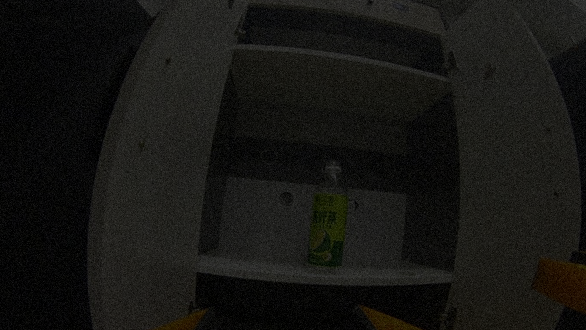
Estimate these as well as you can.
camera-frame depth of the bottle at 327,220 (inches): 16.7
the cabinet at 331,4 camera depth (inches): 20.9
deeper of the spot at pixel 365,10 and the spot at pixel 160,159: spot at pixel 365,10
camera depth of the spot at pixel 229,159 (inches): 26.8
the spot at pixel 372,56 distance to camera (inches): 26.5
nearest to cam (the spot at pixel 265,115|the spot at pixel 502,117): spot at pixel 502,117
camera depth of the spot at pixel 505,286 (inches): 10.7
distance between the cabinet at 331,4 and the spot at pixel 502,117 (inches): 17.4
